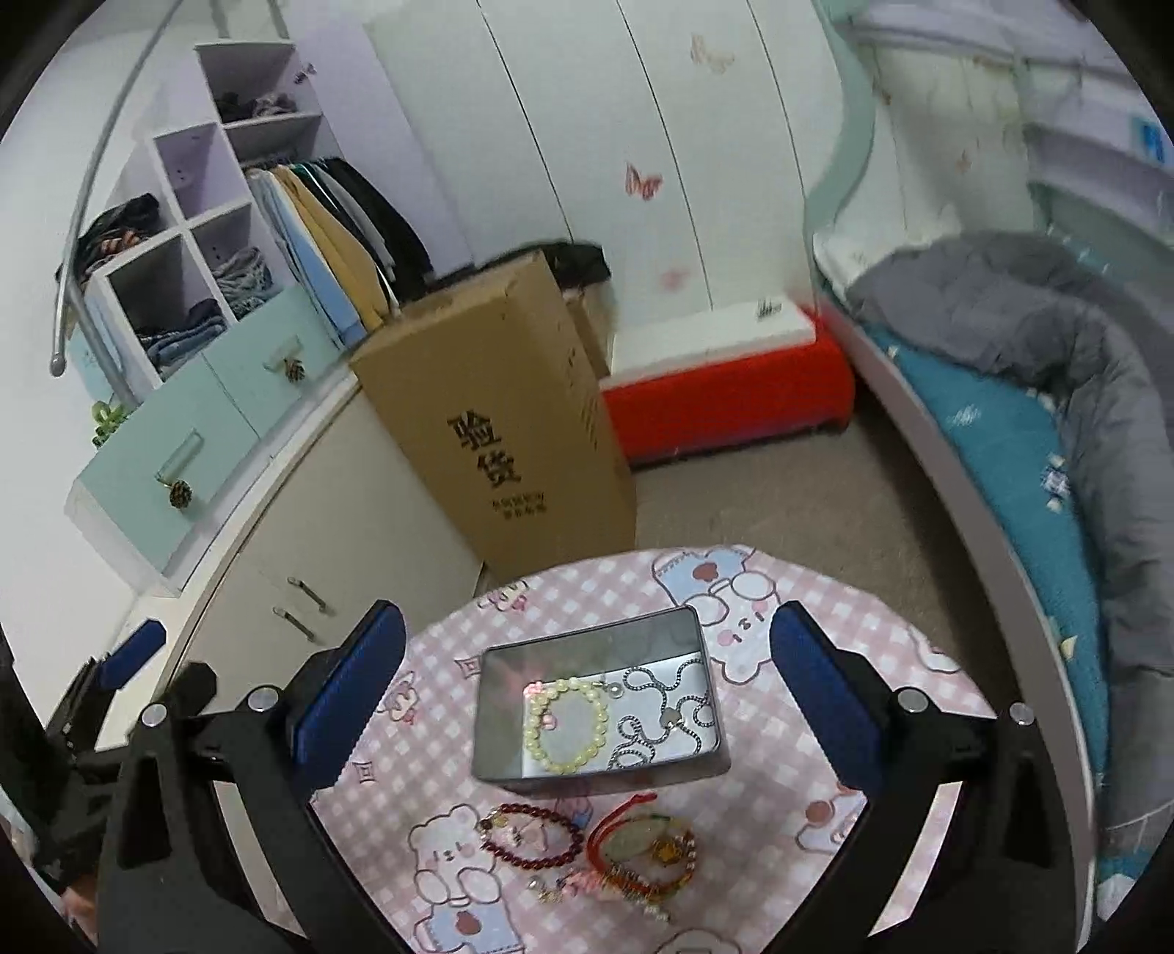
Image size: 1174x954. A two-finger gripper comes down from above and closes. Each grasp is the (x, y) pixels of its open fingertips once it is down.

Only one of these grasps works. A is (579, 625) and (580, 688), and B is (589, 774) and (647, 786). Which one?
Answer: A

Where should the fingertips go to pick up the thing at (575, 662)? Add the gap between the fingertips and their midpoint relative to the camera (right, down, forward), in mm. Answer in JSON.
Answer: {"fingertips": [[605, 762], [608, 801]], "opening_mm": 25, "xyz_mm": [11, 176, 219]}

